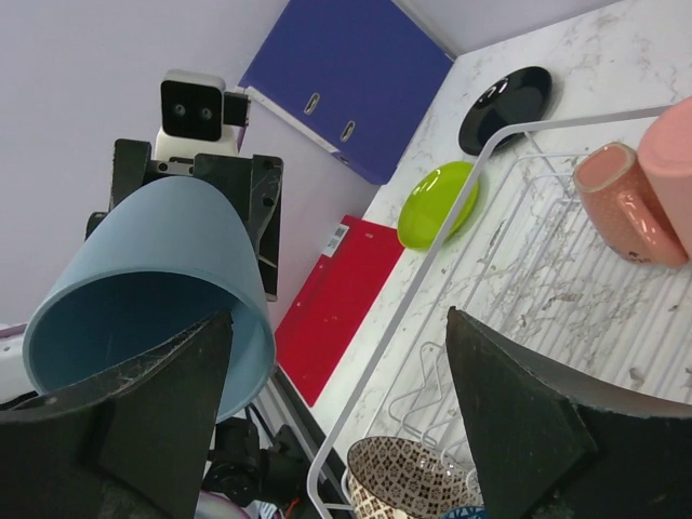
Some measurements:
Is the black plate near (x=506, y=108) at a shallower depth than the salmon-pink mug near (x=627, y=205)? Write 1 for yes and 0 for no.
0
Is the surface at (x=470, y=490) at a shallower depth than the lime-green plate near (x=438, y=203)? Write 1 for yes and 0 for no.
1
Is the brown-white bowl near (x=416, y=476) at a shallower depth than the surface at (x=215, y=357)? Write 1 for yes and 0 for no.
0
Is the surface at (x=100, y=214) at a shallower depth than the surface at (x=308, y=51)? Write 1 for yes and 0 for no.
1
Is the surface at (x=76, y=302) at a shallower depth than the surface at (x=195, y=202)? Write 1 for yes and 0 for no.
1
